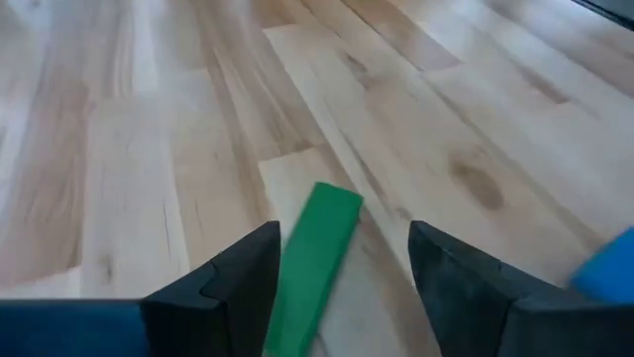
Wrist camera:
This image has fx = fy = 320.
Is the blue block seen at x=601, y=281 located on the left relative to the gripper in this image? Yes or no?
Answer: no
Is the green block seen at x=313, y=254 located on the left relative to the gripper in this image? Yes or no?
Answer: yes
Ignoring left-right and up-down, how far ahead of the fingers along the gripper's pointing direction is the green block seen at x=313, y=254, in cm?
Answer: That'd be 1.8 cm.
